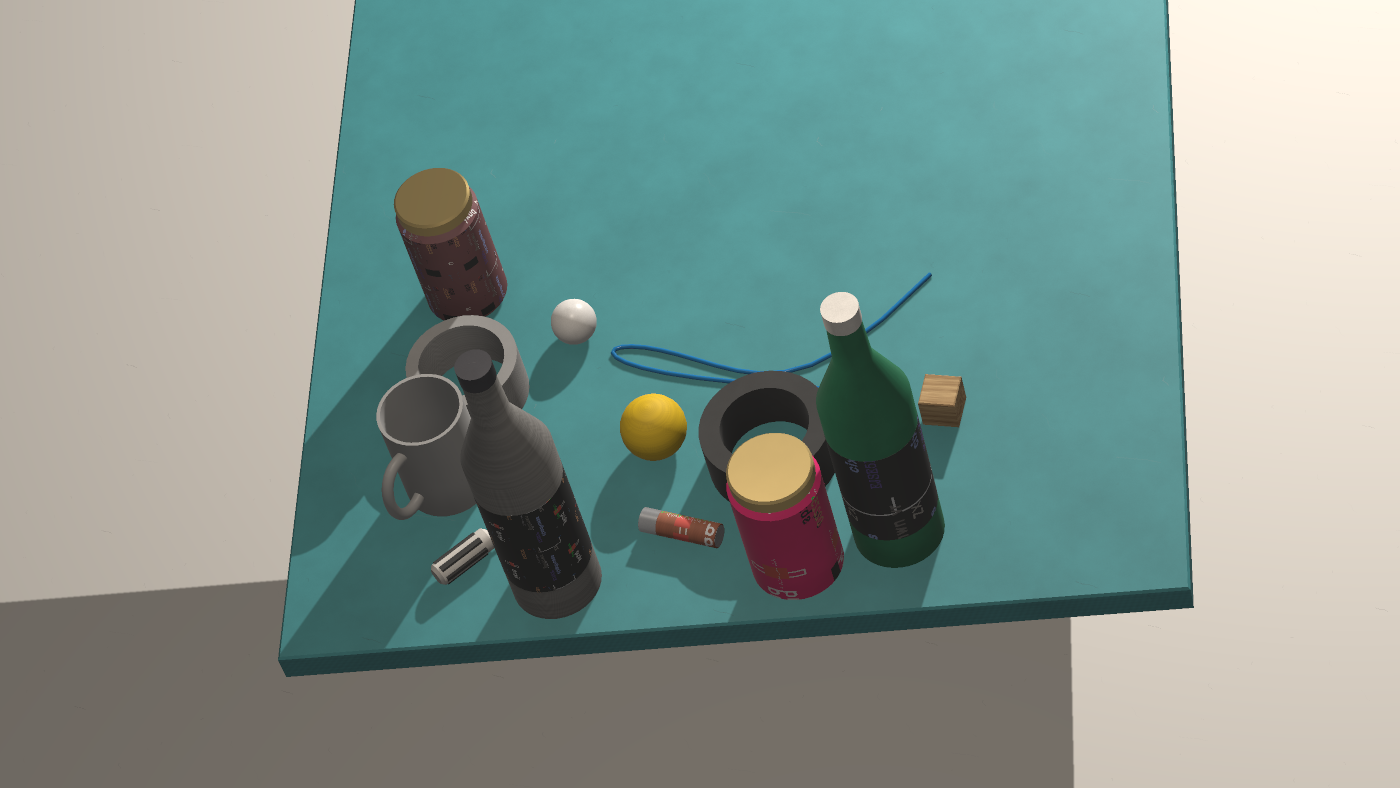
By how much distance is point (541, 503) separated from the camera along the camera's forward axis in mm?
3295

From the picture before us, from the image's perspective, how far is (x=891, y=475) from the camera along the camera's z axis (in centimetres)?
327.9

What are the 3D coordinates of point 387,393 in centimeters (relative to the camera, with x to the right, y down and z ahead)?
(-26.2, 0.0, 345.8)

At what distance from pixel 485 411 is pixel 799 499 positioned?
26.2 centimetres

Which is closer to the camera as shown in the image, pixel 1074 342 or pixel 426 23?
pixel 1074 342

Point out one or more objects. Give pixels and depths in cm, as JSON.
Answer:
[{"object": "mug", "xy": [425, 446], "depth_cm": 342.1}, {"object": "bottle", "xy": [876, 444], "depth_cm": 324.4}]

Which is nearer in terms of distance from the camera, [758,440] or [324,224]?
[758,440]

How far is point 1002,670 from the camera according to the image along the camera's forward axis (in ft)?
13.818

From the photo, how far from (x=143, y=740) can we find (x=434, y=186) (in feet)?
3.458

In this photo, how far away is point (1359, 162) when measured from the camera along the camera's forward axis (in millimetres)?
4518

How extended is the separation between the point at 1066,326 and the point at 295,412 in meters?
1.342

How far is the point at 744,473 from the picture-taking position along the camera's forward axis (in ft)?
10.798

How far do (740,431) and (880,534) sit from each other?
19.8 centimetres

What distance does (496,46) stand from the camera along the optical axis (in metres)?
3.816

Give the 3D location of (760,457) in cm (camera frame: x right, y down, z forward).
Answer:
(4.8, 5.1, 329.8)

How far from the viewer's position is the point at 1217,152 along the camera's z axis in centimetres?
456.5

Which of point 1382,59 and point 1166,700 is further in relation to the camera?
point 1382,59

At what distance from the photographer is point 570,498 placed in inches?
131.27
